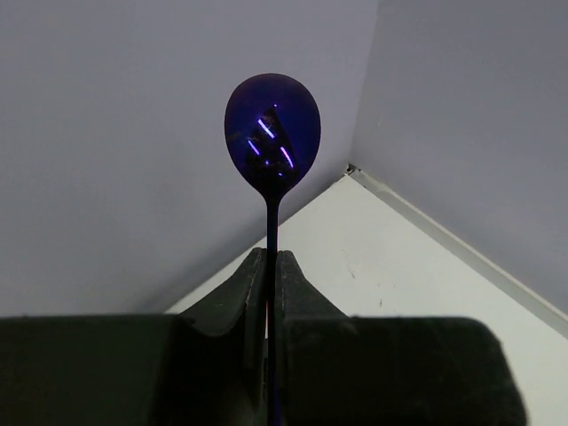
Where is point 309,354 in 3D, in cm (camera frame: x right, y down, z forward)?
(0.2, 1.2, 3.2)

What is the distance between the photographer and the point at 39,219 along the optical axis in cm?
28.0

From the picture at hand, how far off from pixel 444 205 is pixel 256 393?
0.493 metres

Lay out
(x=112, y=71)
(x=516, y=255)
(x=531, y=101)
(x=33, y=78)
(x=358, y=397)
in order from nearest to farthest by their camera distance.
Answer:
(x=358, y=397), (x=33, y=78), (x=112, y=71), (x=531, y=101), (x=516, y=255)

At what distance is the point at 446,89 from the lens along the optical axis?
0.406m

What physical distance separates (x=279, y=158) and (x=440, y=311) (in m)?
0.408

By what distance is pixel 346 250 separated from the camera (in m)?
0.504

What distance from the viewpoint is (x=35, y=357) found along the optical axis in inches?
1.24

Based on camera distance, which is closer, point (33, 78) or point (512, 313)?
point (33, 78)

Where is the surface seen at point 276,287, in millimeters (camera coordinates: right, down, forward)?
(-3, 20, 100)

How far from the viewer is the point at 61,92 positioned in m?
0.235

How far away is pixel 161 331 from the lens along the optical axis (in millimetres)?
35

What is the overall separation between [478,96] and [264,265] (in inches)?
14.67

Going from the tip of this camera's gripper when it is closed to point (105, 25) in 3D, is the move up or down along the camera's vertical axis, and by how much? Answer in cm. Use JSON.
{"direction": "up", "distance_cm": 14.4}

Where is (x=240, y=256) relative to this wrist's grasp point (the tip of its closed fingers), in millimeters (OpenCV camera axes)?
(-61, 38, 349)

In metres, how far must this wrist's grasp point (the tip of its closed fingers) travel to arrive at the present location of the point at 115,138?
0.207

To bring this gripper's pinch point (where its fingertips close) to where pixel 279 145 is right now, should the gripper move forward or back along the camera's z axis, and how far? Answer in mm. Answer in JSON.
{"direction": "back", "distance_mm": 18}

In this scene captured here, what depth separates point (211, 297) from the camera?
3.60 inches

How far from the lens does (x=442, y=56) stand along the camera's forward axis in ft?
1.267

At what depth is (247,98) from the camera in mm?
137

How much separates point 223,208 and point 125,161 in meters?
0.162

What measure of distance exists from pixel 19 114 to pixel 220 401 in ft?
0.832

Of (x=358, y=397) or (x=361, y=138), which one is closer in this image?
(x=358, y=397)

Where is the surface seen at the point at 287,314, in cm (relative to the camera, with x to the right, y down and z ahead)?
(0.0, 2.2, 7.8)

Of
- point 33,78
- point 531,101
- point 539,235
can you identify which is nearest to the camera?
point 33,78

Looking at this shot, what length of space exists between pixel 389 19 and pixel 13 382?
0.475 m
